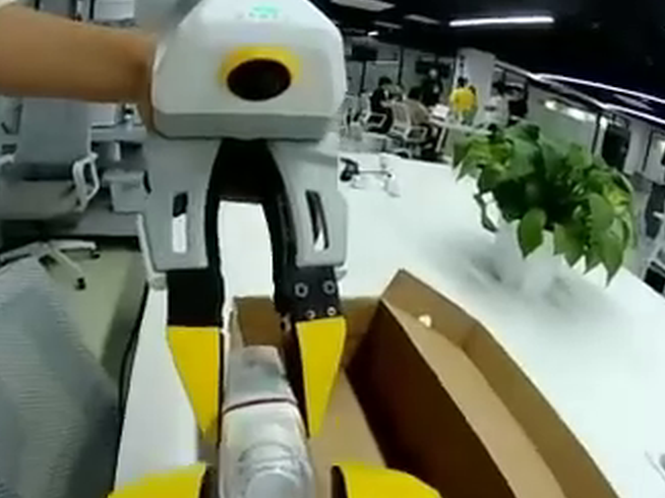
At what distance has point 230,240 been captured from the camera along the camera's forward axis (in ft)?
2.451

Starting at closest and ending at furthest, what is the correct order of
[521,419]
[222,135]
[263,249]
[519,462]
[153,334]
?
[222,135], [519,462], [521,419], [153,334], [263,249]

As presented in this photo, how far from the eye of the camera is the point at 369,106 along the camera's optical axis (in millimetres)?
6322

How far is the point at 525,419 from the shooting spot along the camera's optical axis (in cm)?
39.0

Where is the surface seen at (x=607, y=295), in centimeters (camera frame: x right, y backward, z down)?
(61.9, -81.2, 9.0)

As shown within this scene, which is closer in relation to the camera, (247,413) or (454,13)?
(247,413)

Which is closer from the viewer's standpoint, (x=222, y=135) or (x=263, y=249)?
(x=222, y=135)

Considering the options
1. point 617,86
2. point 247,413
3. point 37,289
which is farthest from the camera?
point 617,86

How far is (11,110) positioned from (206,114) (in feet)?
8.258

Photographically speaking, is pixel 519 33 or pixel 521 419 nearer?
pixel 521 419

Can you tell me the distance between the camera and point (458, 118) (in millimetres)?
6103

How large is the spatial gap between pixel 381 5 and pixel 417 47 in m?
0.919

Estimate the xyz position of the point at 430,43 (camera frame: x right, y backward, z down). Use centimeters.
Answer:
(159.6, -603.2, -319.0)

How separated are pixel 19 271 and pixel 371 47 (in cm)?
660.5

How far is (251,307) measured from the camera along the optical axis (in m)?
0.397

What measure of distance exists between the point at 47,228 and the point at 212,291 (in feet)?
8.177

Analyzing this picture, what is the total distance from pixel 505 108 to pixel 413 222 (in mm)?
5966

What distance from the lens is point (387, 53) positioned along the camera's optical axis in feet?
19.960

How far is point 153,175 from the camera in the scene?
163 millimetres

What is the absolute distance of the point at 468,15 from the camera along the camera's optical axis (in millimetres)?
5366

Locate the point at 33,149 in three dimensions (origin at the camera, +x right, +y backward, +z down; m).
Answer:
(-1.523, -1.789, -0.556)

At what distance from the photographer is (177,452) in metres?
0.313

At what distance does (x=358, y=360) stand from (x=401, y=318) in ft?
0.232
